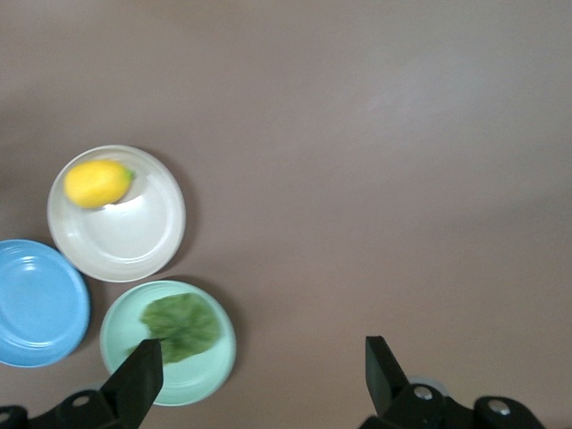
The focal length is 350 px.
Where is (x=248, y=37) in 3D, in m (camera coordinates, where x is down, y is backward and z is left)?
(-0.253, -0.485, 0.057)

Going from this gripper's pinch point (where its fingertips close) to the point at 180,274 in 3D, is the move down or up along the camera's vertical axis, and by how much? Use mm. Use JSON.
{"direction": "down", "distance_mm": 30}

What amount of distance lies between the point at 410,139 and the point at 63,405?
0.492m

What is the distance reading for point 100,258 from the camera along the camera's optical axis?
51.8 centimetres

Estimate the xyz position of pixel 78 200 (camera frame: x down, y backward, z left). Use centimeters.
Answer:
(-2.1, -46.5, 28.5)

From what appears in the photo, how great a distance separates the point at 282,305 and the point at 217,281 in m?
0.106

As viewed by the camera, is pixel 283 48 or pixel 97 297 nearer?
pixel 283 48

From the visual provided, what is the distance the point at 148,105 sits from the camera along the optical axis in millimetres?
499

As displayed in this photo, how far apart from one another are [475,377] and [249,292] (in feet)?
1.232

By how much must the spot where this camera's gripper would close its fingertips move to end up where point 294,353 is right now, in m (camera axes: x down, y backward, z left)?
(0.154, -0.373, -0.021)

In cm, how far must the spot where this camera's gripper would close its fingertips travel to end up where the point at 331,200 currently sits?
36.3

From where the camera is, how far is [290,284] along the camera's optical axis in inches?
20.66

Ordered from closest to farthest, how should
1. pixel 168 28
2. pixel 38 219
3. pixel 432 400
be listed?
pixel 432 400, pixel 168 28, pixel 38 219

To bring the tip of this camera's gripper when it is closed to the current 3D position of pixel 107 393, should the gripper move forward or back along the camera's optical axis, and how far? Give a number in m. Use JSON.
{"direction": "back", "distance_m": 0.052}

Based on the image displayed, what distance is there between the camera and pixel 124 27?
1.597ft

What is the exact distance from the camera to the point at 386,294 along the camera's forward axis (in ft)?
1.715

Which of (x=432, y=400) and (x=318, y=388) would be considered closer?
(x=432, y=400)

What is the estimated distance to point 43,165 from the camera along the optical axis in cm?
51.2

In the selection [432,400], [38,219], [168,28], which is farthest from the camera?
[38,219]

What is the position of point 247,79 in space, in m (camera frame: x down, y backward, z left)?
(-0.194, -0.492, 0.059)

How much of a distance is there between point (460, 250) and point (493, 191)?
9.8 centimetres

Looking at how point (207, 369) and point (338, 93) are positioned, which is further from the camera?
point (207, 369)

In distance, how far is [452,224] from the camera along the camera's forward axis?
0.509 meters

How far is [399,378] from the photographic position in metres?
0.115

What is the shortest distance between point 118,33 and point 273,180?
1.000 ft

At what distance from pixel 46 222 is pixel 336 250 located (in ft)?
1.450

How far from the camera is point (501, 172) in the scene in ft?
1.636
